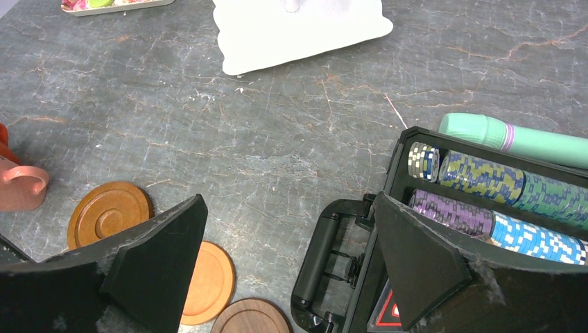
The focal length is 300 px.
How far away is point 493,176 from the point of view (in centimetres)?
28.1

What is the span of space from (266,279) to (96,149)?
30.7cm

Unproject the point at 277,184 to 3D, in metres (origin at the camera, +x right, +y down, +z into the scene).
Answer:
(-0.019, 0.022, 0.374)

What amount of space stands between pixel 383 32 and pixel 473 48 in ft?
0.424

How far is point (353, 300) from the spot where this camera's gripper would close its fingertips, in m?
0.168

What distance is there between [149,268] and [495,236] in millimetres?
281

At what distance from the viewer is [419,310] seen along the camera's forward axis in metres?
0.098

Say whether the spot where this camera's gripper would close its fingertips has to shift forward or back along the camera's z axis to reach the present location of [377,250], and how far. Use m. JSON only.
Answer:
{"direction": "forward", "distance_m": 0.134}

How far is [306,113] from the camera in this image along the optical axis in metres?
0.406

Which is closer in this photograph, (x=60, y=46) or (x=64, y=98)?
(x=64, y=98)

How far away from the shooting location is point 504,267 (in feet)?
0.199

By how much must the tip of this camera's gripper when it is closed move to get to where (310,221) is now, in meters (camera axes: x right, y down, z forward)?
(0.023, 0.047, 0.204)

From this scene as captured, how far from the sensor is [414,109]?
0.390m

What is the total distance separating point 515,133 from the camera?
32.4cm

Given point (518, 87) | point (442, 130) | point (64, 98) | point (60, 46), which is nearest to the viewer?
point (442, 130)

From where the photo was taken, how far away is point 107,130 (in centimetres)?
43.5

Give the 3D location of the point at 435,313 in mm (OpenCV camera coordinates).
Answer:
(42, 43, 87)

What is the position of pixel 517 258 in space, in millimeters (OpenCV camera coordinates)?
(55, 22, 72)

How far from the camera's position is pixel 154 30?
499 millimetres

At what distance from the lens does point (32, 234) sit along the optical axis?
1.276 feet

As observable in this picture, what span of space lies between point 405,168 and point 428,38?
0.771 ft

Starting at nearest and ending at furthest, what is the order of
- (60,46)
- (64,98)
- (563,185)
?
(563,185)
(64,98)
(60,46)

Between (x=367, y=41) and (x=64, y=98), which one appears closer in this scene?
(x=367, y=41)

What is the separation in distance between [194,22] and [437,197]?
455 millimetres

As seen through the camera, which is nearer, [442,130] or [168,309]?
[168,309]

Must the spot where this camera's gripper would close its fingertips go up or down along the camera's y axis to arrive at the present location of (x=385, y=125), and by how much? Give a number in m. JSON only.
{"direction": "up", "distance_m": 0.071}

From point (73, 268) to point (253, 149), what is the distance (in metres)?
0.338
